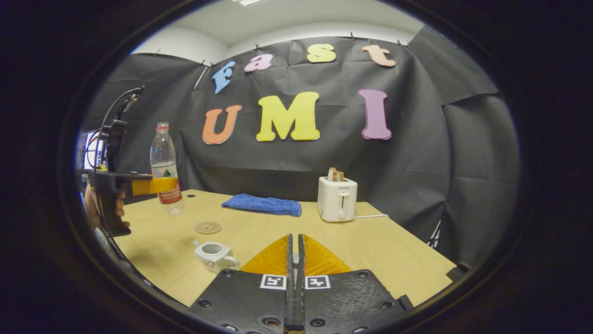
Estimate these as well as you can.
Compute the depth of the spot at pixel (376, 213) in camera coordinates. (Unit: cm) 55.3 centimeters
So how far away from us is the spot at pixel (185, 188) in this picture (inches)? 34.3 inches
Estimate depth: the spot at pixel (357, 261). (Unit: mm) 251 millimeters
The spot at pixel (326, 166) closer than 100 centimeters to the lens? yes
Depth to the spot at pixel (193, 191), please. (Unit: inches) 31.0 inches
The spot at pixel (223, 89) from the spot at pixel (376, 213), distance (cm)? 133.6 centimeters
